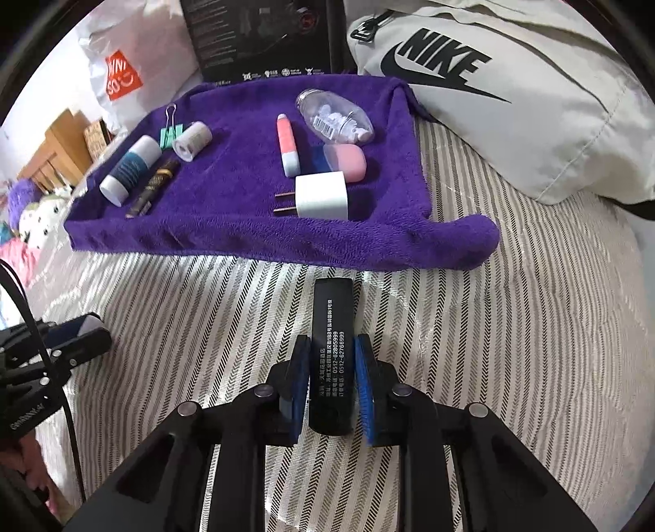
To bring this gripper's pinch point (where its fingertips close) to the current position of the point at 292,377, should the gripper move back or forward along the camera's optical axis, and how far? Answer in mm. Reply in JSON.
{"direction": "back", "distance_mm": 40}

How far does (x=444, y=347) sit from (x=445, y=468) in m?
0.084

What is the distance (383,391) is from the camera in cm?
7.8

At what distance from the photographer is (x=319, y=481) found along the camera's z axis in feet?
0.310

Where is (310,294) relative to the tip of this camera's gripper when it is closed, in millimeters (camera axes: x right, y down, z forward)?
(-14, -28, 10)

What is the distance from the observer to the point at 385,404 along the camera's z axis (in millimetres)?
72

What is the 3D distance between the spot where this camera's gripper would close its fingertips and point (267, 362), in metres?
0.037

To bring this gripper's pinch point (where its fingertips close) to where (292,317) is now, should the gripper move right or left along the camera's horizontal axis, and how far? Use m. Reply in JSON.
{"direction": "left", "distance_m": 0.023}

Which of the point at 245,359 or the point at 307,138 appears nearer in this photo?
the point at 245,359

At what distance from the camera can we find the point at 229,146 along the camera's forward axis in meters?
0.201

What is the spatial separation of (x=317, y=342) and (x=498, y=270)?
4.79 inches

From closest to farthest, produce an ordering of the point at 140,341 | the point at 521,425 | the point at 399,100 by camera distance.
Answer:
1. the point at 521,425
2. the point at 140,341
3. the point at 399,100

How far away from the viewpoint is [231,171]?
0.602 ft

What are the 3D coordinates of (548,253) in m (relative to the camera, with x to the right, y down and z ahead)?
(0.166, -0.019, 0.141)

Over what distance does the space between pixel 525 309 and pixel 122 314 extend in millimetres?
282

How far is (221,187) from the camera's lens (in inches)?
6.92

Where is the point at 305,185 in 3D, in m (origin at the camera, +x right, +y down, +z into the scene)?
(-0.016, -0.052, 0.134)

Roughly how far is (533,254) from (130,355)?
29.5 centimetres

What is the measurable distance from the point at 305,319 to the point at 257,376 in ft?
0.132

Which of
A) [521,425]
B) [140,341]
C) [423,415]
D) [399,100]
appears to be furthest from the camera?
[399,100]

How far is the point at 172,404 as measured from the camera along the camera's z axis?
113 mm

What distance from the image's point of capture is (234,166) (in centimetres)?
18.6

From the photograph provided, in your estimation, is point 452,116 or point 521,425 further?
point 452,116

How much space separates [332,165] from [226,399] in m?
0.153

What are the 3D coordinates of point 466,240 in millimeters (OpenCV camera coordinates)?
(64, -18, 108)

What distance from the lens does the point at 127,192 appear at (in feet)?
0.592

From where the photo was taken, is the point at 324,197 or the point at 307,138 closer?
the point at 324,197
